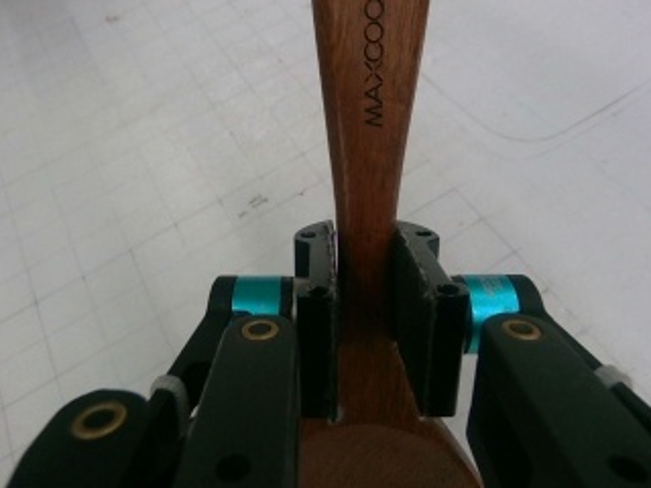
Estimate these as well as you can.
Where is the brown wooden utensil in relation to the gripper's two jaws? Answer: Between the two jaws
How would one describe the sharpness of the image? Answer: Slightly soft and grainy
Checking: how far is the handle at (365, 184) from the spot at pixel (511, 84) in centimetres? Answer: 17
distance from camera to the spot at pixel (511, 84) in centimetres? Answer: 22
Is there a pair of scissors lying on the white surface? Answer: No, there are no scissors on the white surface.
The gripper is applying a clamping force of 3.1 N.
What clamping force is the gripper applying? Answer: 3.1 N
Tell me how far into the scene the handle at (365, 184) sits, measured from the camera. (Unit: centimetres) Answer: 9
